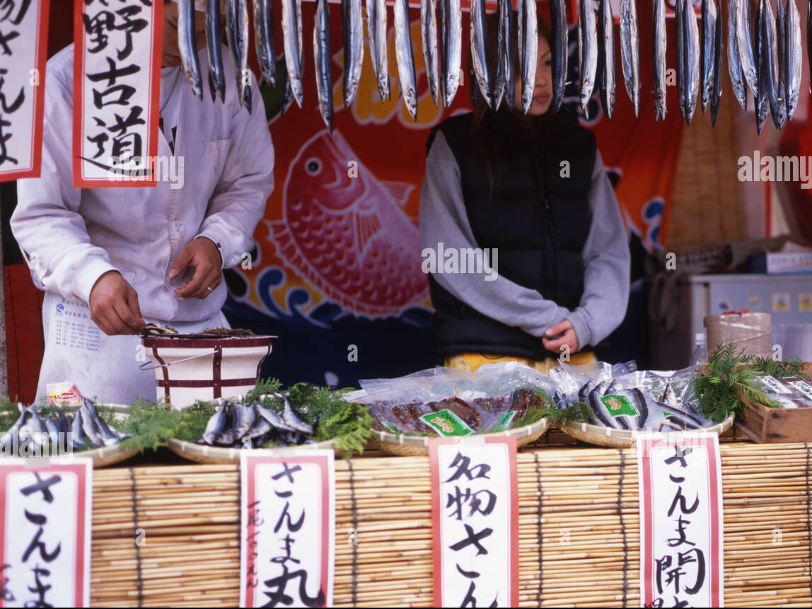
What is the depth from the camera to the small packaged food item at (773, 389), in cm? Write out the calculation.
Edges: (755, 376), (797, 407)
True size across the view ≈ 17.1 cm
Size in pixels = √((797 - 755)² + (407 - 376)²) = 52 px
Focal length ≈ 790 px
Depth = focal length × true size / size in pixels = 790 × 17.1 / 52 = 259.8 cm
